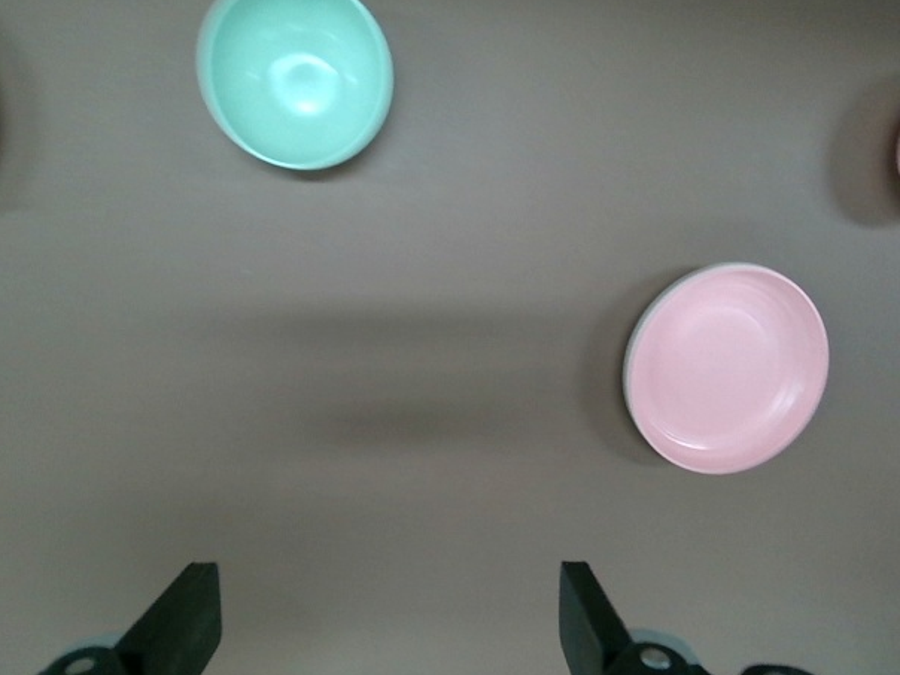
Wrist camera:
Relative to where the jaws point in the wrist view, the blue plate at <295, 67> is 10.5 inches up.
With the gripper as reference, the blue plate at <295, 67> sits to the left.
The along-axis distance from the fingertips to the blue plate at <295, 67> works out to 12.5 inches.
